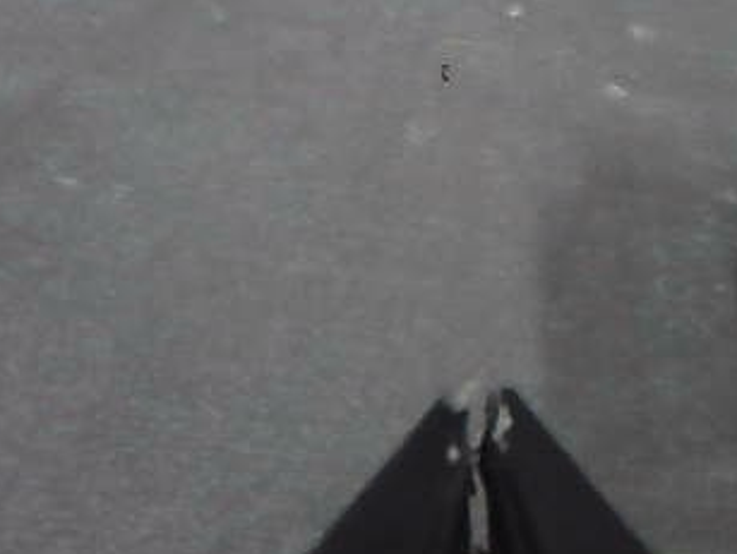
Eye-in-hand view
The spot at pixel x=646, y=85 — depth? About 0.475 m.
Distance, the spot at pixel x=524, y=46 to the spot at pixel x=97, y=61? About 0.188 m.
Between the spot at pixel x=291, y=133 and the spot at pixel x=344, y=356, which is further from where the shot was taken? The spot at pixel x=291, y=133.
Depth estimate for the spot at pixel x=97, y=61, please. About 0.433 m.
